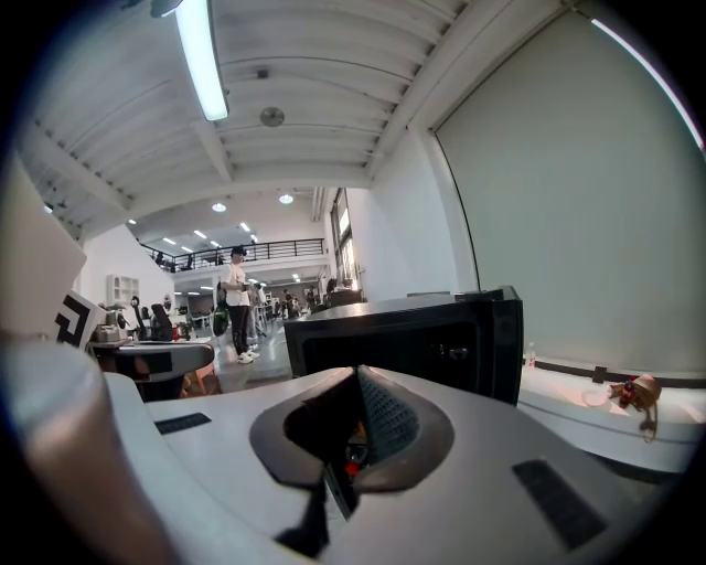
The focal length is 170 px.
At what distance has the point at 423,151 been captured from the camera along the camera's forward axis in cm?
130.3

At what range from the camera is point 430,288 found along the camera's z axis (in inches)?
60.59

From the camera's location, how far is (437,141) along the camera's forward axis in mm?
1321

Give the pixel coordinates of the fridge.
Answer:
(408, 342)

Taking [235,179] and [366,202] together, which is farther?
[366,202]

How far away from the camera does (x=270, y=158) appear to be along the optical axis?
1833 mm

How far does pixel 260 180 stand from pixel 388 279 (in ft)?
7.531

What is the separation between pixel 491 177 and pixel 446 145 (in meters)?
0.642

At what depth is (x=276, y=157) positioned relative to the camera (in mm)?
1837

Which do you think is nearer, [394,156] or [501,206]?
[501,206]

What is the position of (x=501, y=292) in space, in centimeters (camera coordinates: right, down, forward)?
(22.1, 1.1, 21.0)

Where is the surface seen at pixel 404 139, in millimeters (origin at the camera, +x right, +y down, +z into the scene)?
(542, -1659, 1509)

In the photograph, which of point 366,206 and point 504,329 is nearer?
point 504,329

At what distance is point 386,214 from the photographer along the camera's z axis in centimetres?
218.0

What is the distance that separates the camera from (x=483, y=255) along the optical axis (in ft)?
3.841

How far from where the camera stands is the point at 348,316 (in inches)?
12.02

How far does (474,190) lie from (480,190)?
0.055 m

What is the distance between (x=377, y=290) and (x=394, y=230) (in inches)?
43.17
